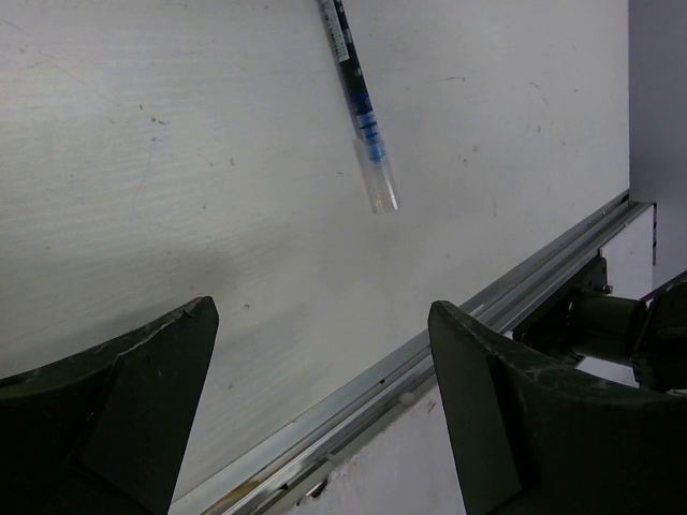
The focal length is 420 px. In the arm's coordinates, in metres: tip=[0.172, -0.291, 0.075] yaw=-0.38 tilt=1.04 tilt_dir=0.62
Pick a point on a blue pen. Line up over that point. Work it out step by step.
Blue pen: pixel (370, 149)
Going straight down, the gripper lands at: (238, 291)
Gap right in the picture: about 0.077 m
Gap up in the picture: about 0.073 m
Picture right, in the arm's axes = (cos(yaw), sin(yaw)) = (cos(-0.38), sin(-0.38)) = (0.929, -0.371)
Picture up, in the arm's axes = (-sin(yaw), cos(yaw)) = (0.371, 0.929)
Move = gap right * picture right + gap up * picture up = 0.077 * (0.929, -0.371) + 0.073 * (0.371, 0.929) = (0.099, 0.039) m
Target = tip + move = (0.172, -0.291) + (0.099, 0.039) = (0.271, -0.252) m
Distance to move = sqrt(0.099^2 + 0.039^2) = 0.106 m
Already lined up (within 0.02 m)? 0.106 >= 0.02, so no
